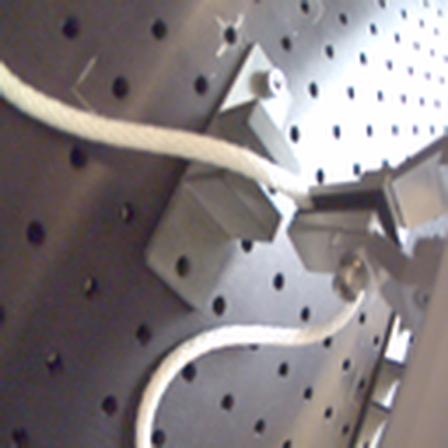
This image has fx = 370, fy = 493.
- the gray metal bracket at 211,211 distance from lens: 144mm.
